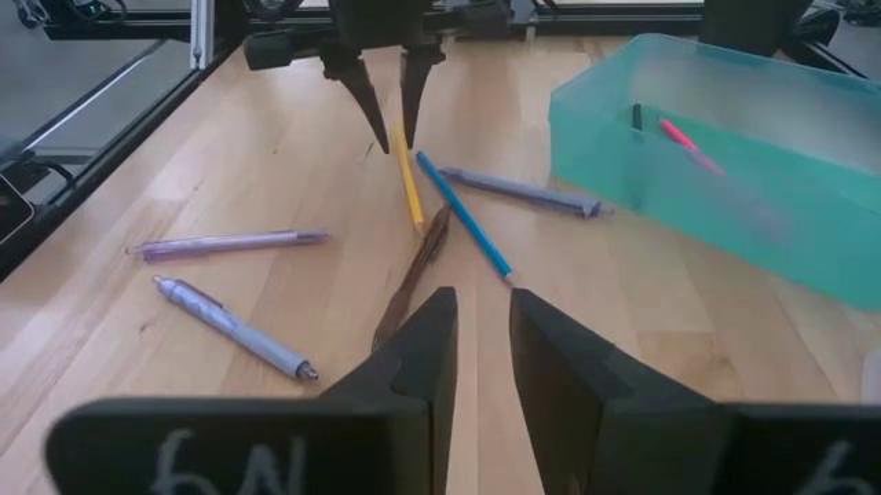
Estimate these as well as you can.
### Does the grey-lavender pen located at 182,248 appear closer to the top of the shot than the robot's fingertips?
yes

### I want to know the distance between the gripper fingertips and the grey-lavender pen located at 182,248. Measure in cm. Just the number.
28.6

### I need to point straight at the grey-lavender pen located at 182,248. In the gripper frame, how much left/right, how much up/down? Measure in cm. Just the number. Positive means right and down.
(-19.5, 5.7)

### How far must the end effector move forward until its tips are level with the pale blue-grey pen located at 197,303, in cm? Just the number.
15.0

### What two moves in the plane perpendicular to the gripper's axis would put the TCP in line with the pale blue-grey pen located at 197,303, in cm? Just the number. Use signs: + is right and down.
(-16.2, 7.5)

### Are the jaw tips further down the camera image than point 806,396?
no

